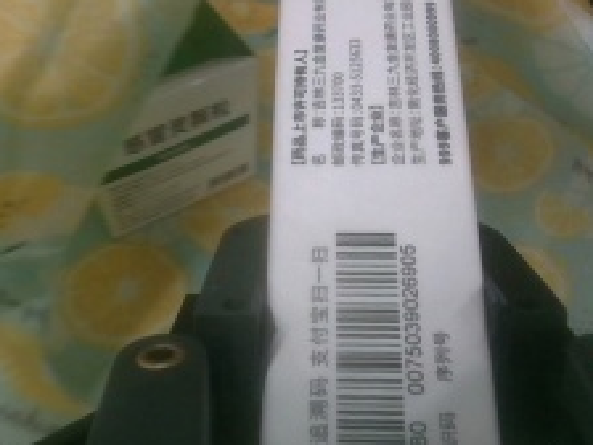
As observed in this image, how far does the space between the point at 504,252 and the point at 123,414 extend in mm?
61

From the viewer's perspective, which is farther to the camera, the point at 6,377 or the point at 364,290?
the point at 6,377

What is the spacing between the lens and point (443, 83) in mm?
95

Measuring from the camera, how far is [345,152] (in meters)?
0.091

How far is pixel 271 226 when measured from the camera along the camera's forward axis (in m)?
0.088

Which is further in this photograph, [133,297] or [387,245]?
[133,297]

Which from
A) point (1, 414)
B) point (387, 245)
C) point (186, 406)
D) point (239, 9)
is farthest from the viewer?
point (239, 9)

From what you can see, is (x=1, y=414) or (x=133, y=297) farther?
(x=133, y=297)

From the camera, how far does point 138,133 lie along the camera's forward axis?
21.8 cm

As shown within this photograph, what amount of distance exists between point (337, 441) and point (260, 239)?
3.6 centimetres

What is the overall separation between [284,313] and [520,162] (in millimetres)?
258

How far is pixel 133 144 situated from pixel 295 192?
148 millimetres

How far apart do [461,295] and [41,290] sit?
0.208 metres

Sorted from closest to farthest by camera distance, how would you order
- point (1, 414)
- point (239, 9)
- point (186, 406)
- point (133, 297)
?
point (186, 406) → point (1, 414) → point (133, 297) → point (239, 9)

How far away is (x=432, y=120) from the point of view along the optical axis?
0.304 ft

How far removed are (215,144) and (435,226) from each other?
0.177 metres

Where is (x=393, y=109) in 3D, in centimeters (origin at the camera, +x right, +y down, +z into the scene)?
(1.6, -1.8, 9.4)

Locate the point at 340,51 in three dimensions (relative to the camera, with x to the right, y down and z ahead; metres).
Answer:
(0.008, -0.030, 0.100)

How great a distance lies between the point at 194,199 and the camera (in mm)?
271

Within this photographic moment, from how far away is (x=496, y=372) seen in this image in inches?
3.07

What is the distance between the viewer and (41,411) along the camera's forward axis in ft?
0.693

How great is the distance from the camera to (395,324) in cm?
8.0

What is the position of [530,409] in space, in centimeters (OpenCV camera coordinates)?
(3.2, 2.6, 7.8)
